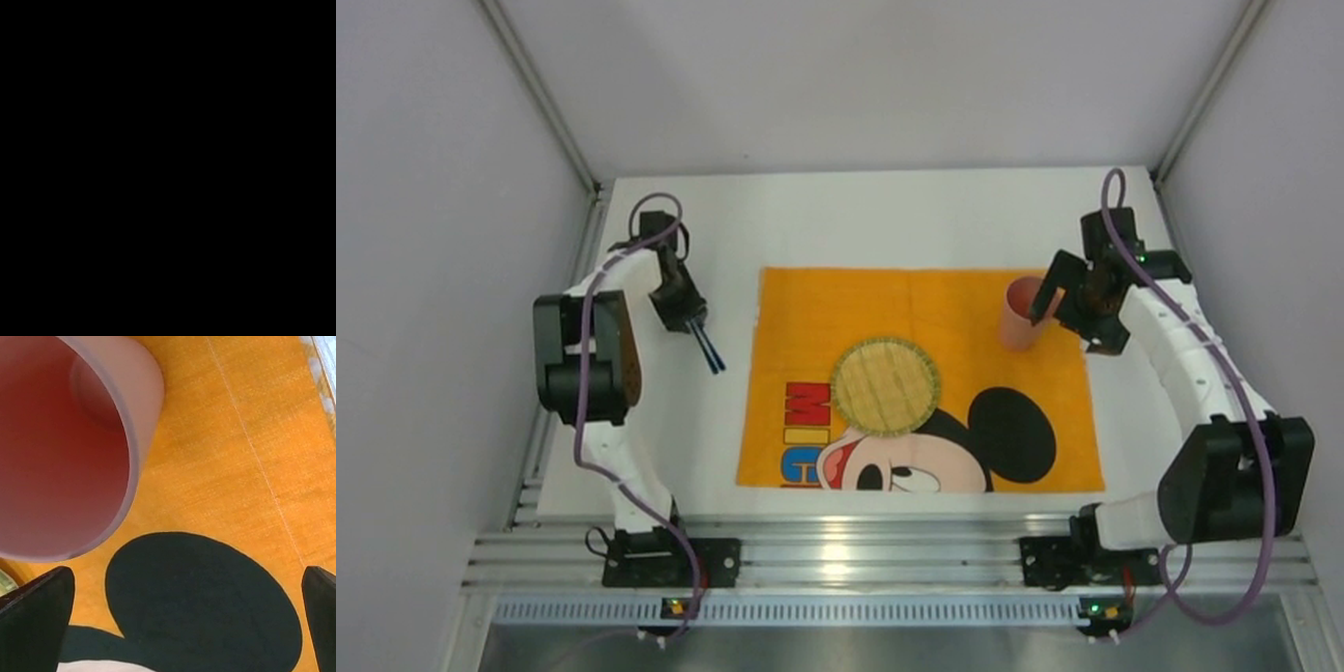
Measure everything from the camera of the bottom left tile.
1. In the direction the gripper is pointing, how far off is the pink cup at column 22, row 431?
[a] 3.7 cm
[b] 1.9 cm
[c] 7.4 cm
c
2. need to line the fingers up with the pink cup at column 22, row 431, which way, left or right?
[a] left
[b] right
a
